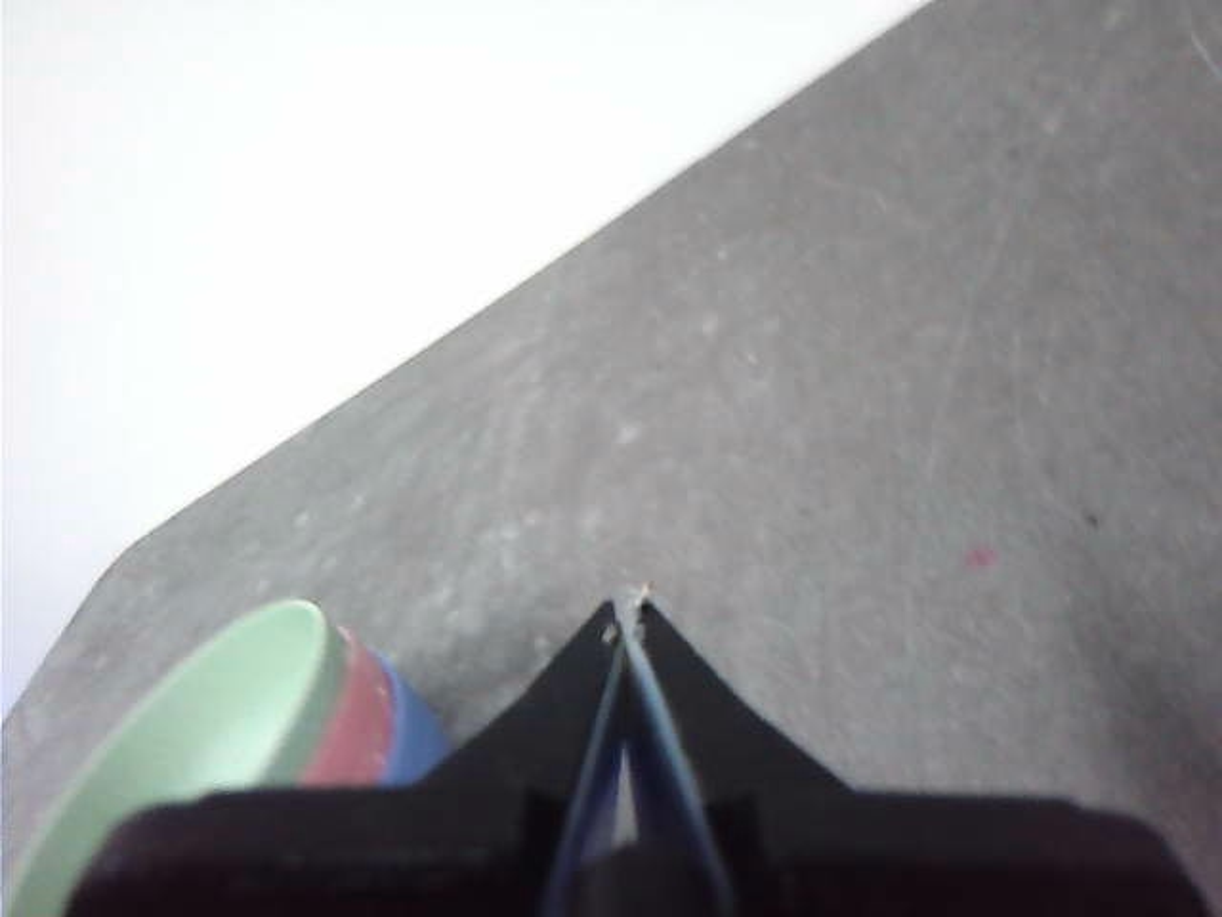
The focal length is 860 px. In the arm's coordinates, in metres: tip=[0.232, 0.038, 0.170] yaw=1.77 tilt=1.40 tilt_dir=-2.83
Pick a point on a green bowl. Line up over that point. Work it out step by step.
Green bowl: pixel (193, 734)
Spot straight below the gripper: below the image
Error right in the image ≈ -0.279 m
Error up in the image ≈ 0.163 m
Image right, in the arm's axes = (cos(yaw), sin(yaw)) = (cos(1.77), sin(1.77)) = (-0.198, 0.980)
Image up, in the arm's axes = (-sin(yaw), cos(yaw)) = (-0.980, -0.198)
Move = error right * image right + error up * image up = -0.279 * (-0.198, 0.980) + 0.163 * (-0.980, -0.198) = (-0.104, -0.306) m
New position = tip + move = (0.232, 0.038) + (-0.104, -0.306) = (0.128, -0.268) m
Length of the move = sqrt((-0.104)^2 + (-0.306)^2) = 0.323 m
Lined up before the move (within 0.02 m)? 0.323 >= 0.02, so no
